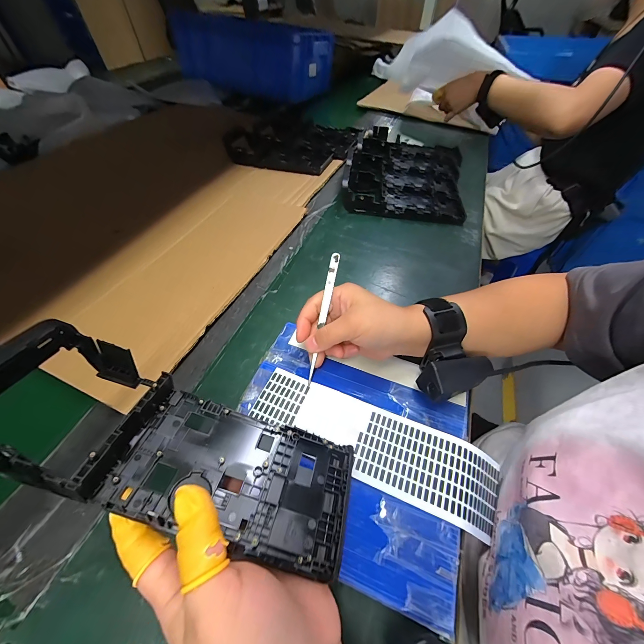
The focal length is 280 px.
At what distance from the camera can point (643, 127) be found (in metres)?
0.63

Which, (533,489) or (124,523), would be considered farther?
(533,489)

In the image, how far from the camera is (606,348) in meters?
0.25

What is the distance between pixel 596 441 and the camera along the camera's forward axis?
0.583 feet

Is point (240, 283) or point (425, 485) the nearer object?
point (425, 485)

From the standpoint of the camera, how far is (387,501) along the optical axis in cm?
22.0

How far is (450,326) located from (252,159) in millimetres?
540

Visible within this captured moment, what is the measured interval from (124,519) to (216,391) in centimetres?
13.4

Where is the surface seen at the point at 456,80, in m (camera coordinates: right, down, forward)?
(0.336, -0.603, 0.690)

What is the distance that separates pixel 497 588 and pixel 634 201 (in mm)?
1718

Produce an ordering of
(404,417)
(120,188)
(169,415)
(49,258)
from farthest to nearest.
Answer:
(120,188), (49,258), (404,417), (169,415)

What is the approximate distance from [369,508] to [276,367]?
14.8 cm

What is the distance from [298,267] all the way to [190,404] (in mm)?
248

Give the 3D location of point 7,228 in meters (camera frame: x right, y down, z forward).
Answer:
(-0.500, -0.148, 0.439)

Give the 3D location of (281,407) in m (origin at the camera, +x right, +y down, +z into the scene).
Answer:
(-0.039, 0.081, 0.260)

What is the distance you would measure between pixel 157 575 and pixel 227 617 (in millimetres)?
48

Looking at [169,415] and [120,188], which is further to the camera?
[120,188]

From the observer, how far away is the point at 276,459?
0.19m

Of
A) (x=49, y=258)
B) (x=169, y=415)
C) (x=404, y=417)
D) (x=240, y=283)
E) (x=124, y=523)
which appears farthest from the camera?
(x=49, y=258)

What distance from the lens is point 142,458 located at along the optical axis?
0.17 metres

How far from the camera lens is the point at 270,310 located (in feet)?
1.14

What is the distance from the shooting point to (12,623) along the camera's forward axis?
0.18 m

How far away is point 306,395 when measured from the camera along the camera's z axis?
0.888 ft
